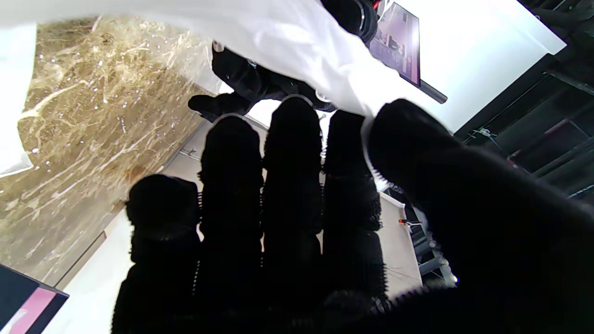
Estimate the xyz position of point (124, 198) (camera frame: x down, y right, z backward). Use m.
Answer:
(0.075, -0.374, -0.577)

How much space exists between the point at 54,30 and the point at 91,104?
10.8cm

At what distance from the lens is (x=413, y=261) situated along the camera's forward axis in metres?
1.14

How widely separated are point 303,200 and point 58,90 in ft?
0.90

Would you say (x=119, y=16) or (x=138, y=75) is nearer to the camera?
(x=119, y=16)

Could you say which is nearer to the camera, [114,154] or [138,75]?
[138,75]

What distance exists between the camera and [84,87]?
10.39 inches

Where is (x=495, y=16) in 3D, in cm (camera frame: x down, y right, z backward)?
(-139.6, 194.0, -233.8)

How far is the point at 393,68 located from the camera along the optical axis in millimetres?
794

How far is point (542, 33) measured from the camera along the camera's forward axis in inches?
94.34

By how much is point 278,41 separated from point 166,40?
0.36 metres

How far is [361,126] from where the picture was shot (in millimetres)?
99

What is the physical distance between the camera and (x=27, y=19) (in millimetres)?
174

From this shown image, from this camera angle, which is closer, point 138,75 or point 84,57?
point 84,57

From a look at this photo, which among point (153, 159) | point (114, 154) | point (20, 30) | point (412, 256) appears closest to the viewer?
point (20, 30)

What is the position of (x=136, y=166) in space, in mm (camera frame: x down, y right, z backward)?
(1, -322, -536)

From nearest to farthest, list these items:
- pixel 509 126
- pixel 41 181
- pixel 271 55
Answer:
pixel 271 55
pixel 41 181
pixel 509 126

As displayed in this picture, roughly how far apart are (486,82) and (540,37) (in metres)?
0.56

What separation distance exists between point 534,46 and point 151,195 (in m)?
3.65

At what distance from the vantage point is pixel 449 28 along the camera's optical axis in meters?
2.40

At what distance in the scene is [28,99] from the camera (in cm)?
20.9

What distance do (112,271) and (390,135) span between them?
2.430 ft

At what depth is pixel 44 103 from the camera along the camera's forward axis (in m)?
0.23
